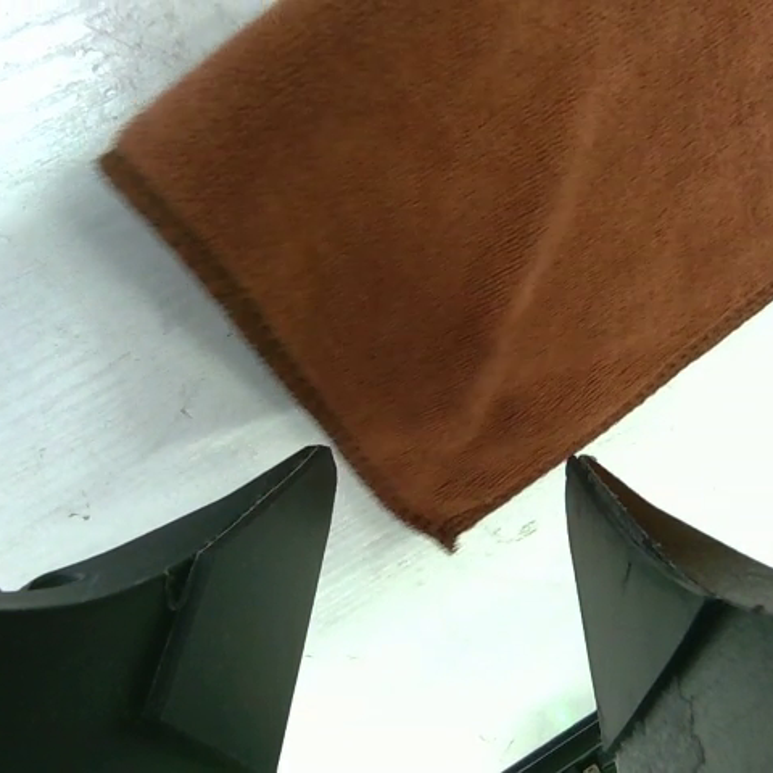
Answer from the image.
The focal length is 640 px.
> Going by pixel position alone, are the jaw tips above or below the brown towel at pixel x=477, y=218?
Below.
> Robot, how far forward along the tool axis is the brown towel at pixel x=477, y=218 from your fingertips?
About 4.5 centimeters.
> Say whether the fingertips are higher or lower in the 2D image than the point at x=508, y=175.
Lower.
